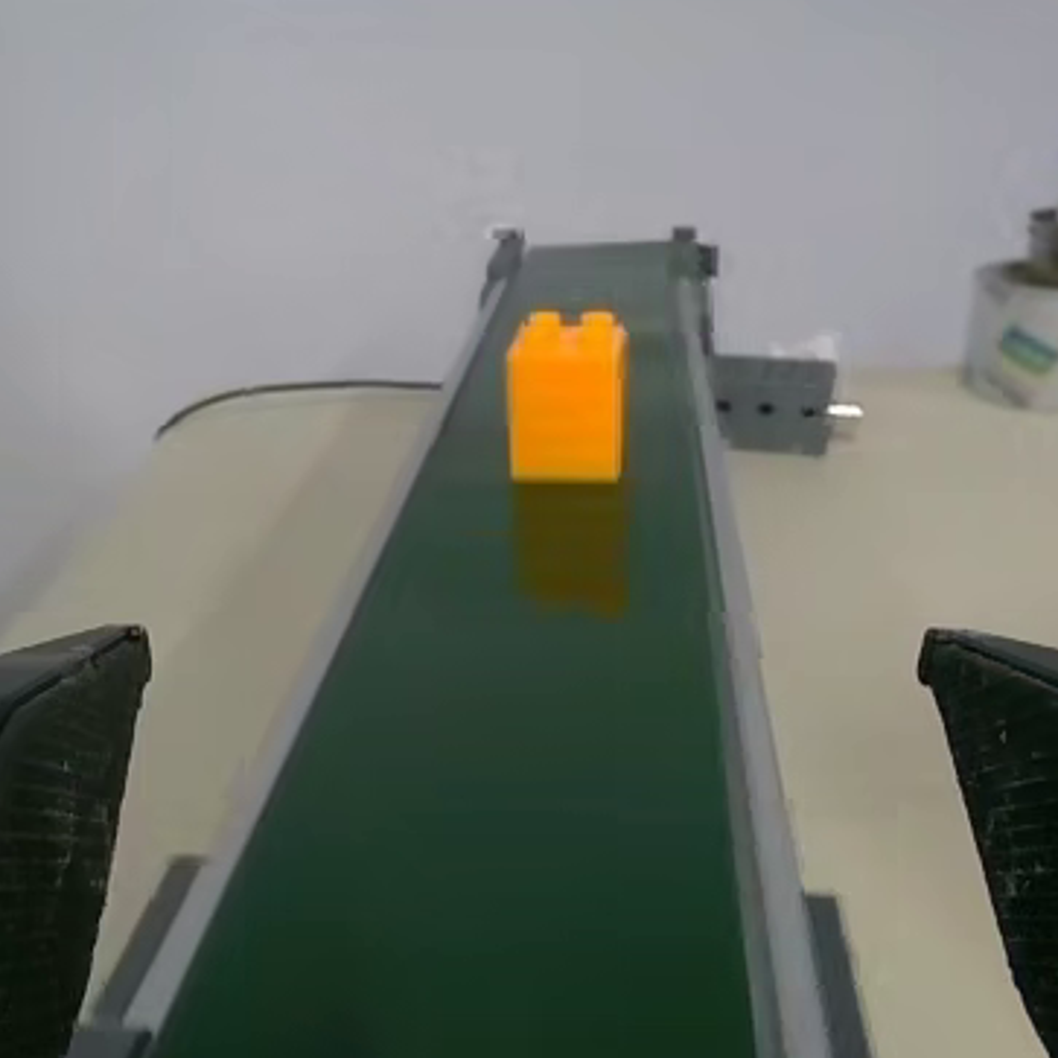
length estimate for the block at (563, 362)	4.1 centimeters
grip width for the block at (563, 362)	2.9 centimeters
